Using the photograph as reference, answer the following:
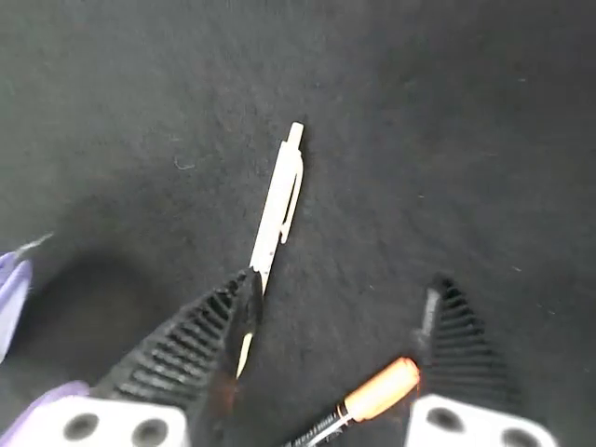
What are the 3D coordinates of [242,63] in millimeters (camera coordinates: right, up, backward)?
(-25, 78, -211)

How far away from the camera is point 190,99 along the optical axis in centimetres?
22.2

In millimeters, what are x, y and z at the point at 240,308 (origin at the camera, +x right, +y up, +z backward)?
(-15, -25, -117)

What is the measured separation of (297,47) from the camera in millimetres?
203

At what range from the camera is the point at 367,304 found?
220 millimetres

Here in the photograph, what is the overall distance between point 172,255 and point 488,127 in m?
0.18

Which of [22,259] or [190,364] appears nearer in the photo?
[190,364]

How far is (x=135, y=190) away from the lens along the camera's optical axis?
0.24m

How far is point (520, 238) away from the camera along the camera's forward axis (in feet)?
0.64

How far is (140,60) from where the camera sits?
22.4cm

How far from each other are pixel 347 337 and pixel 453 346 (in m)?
0.14

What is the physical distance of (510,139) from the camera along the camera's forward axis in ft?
0.62

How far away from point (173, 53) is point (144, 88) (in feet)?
0.08

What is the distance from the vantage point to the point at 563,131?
182 mm

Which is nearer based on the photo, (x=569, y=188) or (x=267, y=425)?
(x=569, y=188)

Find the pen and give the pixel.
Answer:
(277, 201)

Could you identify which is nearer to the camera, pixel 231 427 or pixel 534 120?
pixel 534 120

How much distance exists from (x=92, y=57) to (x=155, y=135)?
54mm
